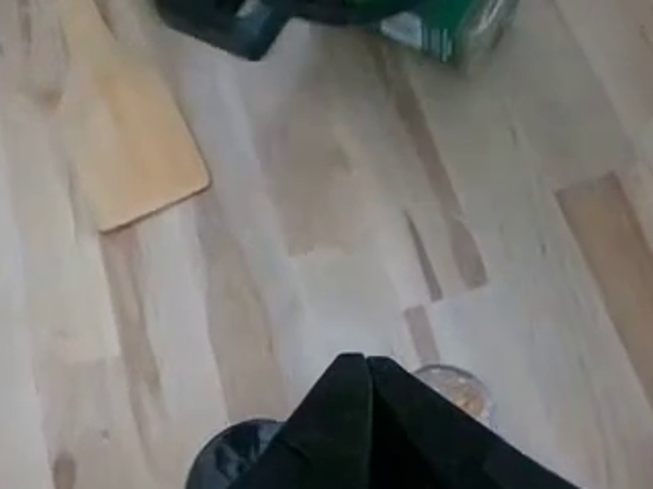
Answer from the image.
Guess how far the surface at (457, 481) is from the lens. 0.064 m
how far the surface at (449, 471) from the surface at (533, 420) 0.241 m
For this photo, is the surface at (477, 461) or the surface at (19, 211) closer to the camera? The surface at (477, 461)
